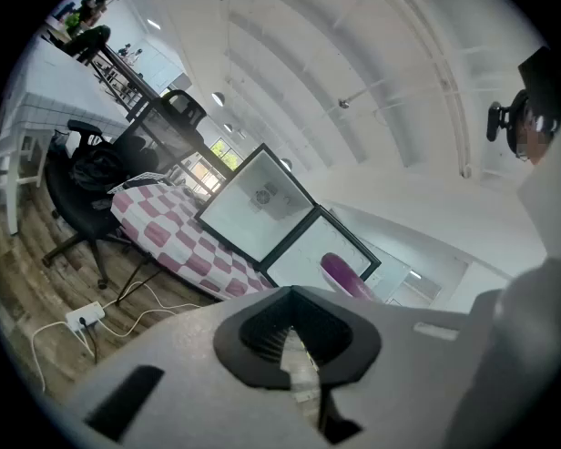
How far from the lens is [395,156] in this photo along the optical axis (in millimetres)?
2191

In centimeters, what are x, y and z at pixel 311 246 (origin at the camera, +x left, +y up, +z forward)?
(-15.1, -10.9, 66.5)

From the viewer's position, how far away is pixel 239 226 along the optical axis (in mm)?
870

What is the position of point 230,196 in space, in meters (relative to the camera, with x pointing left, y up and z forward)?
(0.300, 0.170, 0.798)

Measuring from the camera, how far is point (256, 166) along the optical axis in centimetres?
77.4

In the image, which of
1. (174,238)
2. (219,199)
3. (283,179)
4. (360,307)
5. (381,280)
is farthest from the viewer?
(381,280)

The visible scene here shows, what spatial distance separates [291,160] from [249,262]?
15.679ft

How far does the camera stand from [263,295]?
0.094m

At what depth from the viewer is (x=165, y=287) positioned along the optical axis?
88.7 centimetres

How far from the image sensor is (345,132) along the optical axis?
273.6 cm

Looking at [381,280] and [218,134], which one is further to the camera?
[218,134]

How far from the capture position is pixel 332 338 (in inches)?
2.50

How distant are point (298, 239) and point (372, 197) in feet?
9.000

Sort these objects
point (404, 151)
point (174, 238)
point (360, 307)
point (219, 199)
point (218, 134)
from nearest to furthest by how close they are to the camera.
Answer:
point (360, 307)
point (174, 238)
point (219, 199)
point (404, 151)
point (218, 134)

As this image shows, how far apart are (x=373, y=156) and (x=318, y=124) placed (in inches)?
63.88

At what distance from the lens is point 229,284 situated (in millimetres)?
510

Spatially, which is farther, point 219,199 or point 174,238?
point 219,199

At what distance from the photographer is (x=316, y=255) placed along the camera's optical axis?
65.4 cm

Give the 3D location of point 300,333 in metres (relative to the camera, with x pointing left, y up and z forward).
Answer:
(-0.015, -0.090, 0.095)

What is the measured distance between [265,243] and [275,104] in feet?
13.757

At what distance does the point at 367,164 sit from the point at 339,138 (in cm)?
103.1

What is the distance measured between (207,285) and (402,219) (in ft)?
8.956

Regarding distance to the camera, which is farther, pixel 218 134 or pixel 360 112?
pixel 218 134
